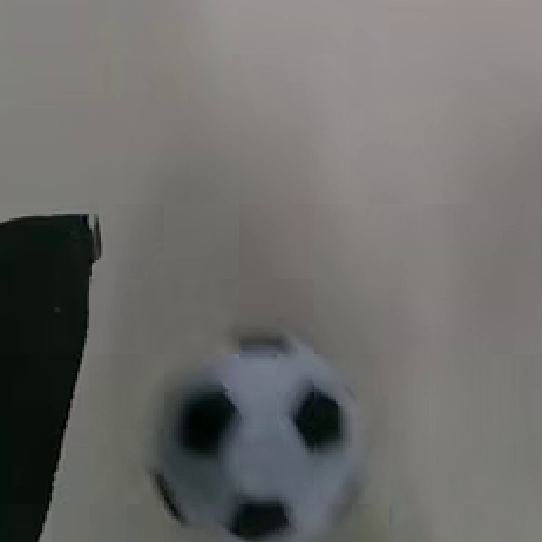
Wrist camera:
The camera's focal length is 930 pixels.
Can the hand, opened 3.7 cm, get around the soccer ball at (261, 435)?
yes
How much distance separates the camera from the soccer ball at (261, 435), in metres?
~0.094 m
